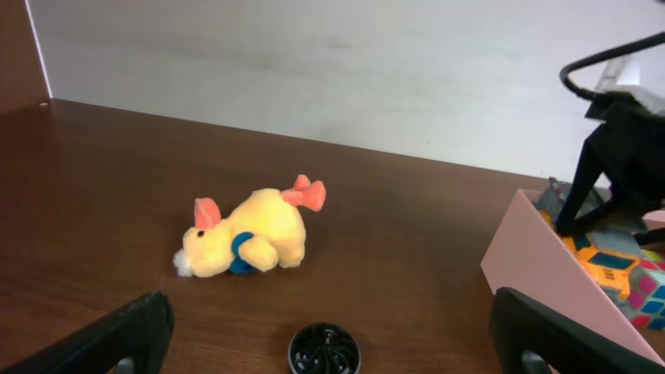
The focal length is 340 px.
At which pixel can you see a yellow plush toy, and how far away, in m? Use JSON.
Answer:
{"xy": [250, 238], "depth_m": 0.303}

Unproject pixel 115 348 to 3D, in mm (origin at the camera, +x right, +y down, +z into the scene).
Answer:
(-47, 34, 72)

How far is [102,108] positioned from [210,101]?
20.1cm

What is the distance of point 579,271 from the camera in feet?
0.80

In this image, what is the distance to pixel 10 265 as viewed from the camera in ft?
0.95

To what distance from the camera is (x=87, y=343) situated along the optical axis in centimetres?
6.5

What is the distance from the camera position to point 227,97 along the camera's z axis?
23.23 inches

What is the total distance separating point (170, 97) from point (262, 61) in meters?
0.18

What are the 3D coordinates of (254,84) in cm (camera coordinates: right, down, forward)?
(-13.7, -17.7, 57.6)

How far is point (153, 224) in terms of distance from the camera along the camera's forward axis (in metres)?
0.36

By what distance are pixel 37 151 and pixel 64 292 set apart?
0.29 m

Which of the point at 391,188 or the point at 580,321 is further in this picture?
the point at 391,188

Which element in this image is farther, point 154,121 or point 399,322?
point 154,121

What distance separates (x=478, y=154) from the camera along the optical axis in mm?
608

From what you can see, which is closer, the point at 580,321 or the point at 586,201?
the point at 580,321

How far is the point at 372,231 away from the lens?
410mm

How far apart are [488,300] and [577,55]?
16.83 inches

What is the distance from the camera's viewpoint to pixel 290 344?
24.2 cm
